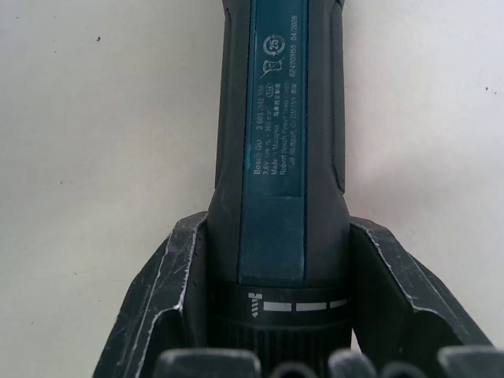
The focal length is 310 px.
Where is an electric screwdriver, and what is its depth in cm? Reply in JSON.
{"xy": [279, 220], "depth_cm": 7.2}
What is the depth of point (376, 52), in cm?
10.9
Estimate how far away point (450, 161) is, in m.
0.104
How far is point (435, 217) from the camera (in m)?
0.101
